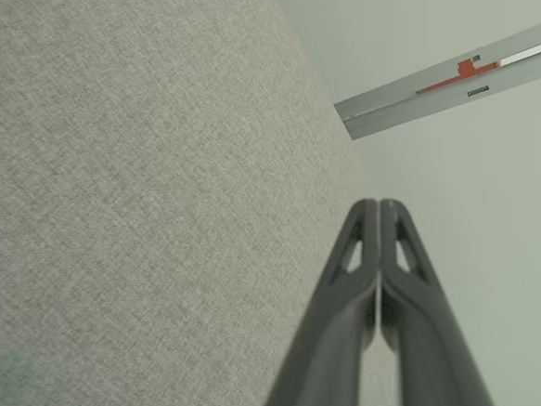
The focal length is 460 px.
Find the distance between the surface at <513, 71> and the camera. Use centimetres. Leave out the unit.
63.9
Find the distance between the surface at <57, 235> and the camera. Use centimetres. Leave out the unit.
18.1
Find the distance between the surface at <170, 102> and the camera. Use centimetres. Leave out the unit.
24.2
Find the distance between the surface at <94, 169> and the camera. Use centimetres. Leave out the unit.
19.9
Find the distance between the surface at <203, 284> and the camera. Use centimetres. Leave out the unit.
23.0
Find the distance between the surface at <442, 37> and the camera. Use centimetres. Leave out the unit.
65.0
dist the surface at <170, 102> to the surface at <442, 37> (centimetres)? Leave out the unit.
55.1
